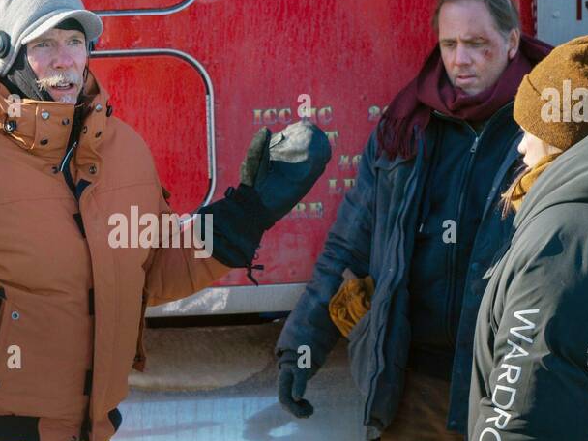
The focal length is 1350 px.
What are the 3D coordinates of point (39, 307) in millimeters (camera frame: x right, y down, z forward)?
(-532, 181, 2788)

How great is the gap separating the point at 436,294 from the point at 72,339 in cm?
105

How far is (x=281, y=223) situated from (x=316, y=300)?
34 centimetres

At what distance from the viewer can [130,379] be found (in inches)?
150

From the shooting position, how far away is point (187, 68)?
147 inches

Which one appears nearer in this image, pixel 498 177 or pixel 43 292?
pixel 43 292

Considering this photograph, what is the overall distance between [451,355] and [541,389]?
4.43 feet

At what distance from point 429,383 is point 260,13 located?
44.2 inches

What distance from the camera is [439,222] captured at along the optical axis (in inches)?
137

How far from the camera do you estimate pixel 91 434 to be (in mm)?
2838

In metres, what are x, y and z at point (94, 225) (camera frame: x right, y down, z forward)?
(-0.43, 0.01, 2.87)

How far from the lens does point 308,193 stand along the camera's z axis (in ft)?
12.6

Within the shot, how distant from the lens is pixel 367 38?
3.86 metres

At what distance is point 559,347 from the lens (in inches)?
84.7

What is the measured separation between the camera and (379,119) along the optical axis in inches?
147

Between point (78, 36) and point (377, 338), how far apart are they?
1.11m

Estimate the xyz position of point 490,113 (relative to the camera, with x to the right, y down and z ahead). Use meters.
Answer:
(0.50, -0.27, 3.50)

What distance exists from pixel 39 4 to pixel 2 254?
1.74 feet

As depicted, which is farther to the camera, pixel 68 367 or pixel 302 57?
pixel 302 57

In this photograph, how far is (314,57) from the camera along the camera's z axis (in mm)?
3830

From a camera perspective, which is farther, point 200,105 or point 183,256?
point 200,105
